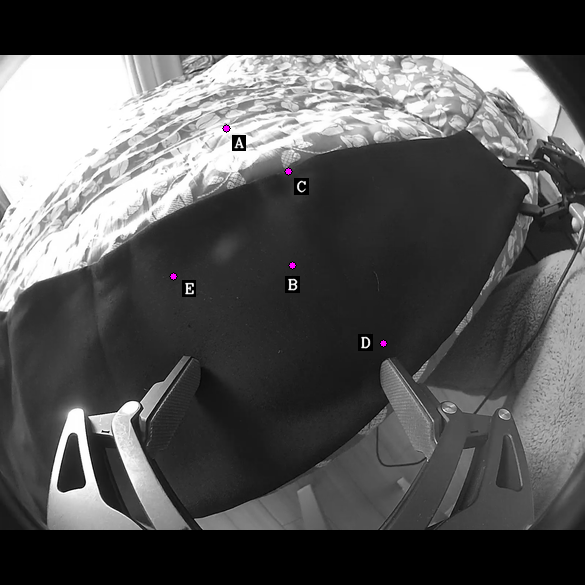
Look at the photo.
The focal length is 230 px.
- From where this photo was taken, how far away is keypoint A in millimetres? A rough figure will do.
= 241
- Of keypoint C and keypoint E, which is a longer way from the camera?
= keypoint C
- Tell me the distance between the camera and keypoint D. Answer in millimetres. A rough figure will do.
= 109
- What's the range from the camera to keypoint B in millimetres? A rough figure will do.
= 123
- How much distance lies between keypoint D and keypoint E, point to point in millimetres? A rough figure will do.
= 123
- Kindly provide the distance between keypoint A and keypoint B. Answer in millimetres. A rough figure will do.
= 263
